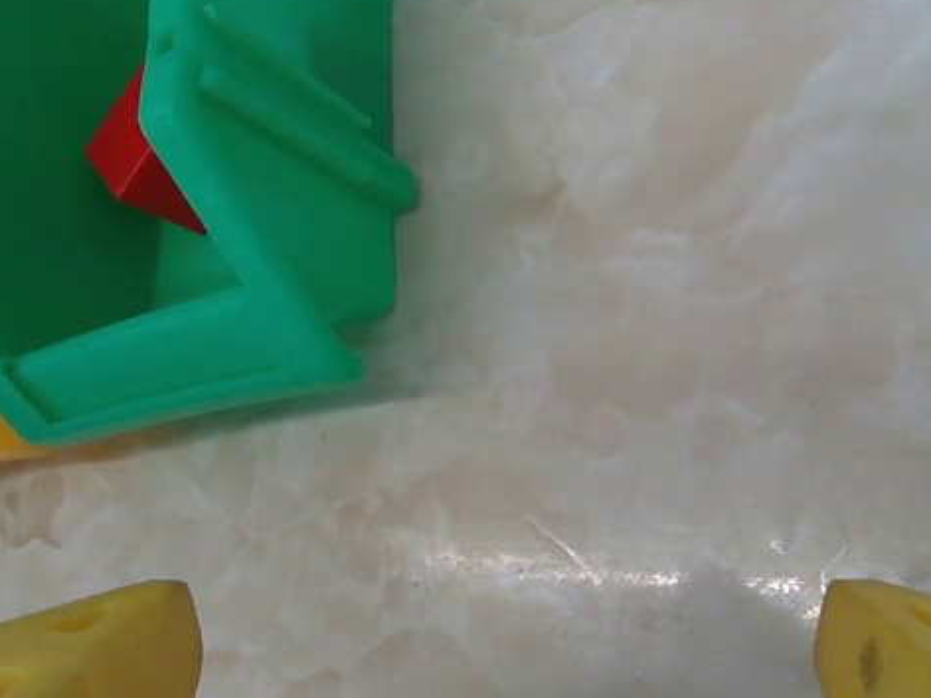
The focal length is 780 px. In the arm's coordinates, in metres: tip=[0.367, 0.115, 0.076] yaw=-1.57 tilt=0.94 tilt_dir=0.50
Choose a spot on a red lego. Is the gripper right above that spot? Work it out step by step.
Red lego: at (123, 159)
Where the gripper would land: (699, 611)
Error right in the image ≈ -0.149 m
Error up in the image ≈ 0.126 m
Image right, in the arm's axes = (cos(yaw), sin(yaw)) = (cos(-1.57), sin(-1.57)) = (0.001, -1.000)
Image up, in the arm's axes = (-sin(yaw), cos(yaw)) = (1.000, 0.001)
Move = error right × image right + error up × image up = -0.149 × (0.001, -1.000) + 0.126 × (1.000, 0.001) = (0.126, 0.149) m
New position = tip + move = (0.367, 0.115) + (0.126, 0.149) = (0.493, 0.264) m
Distance to move = √(0.126² + 0.149²) = 0.195 m
Lined up (within 0.02 m)? 0.195 ≥ 0.02, so no
